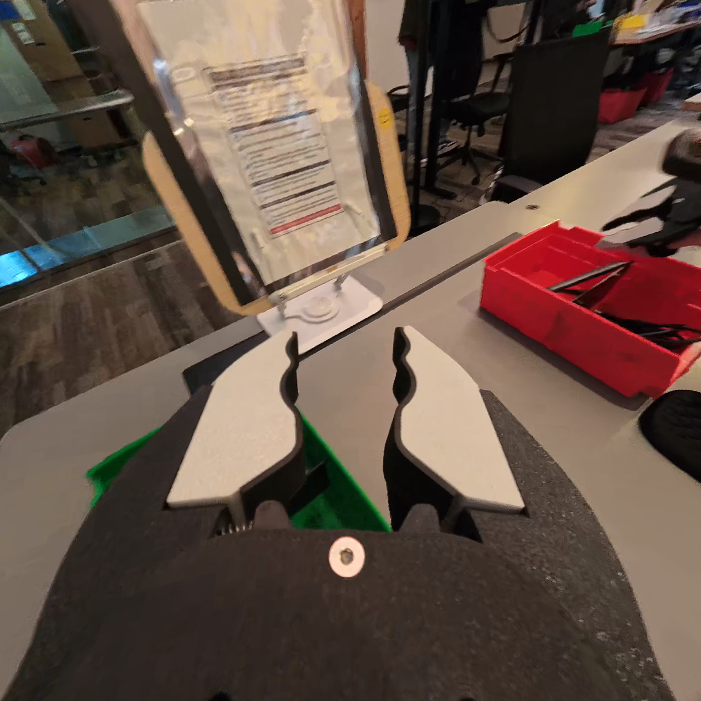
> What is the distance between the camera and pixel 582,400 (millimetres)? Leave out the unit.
427
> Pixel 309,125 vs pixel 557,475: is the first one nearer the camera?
No.
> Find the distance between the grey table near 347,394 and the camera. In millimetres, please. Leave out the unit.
466
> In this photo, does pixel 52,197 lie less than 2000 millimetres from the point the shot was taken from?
No.
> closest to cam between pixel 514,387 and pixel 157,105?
pixel 157,105
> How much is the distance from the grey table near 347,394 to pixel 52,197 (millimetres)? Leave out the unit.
5066
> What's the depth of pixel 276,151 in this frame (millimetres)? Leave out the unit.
369
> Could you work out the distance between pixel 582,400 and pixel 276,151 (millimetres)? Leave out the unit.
541
